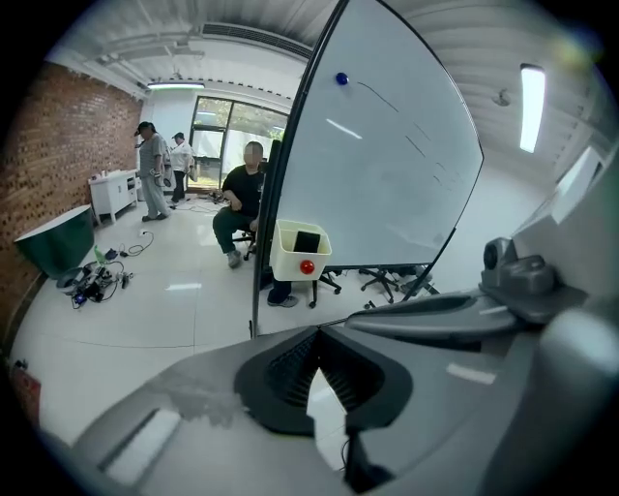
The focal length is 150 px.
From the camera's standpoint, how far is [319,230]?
38.9 centimetres

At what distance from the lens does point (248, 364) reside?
49 millimetres

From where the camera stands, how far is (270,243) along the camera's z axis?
330 millimetres

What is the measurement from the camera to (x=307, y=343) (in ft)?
0.28

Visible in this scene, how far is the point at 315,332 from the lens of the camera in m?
0.10

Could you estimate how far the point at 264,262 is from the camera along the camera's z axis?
0.35 m

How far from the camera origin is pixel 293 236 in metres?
0.33

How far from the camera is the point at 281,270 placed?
0.29 m
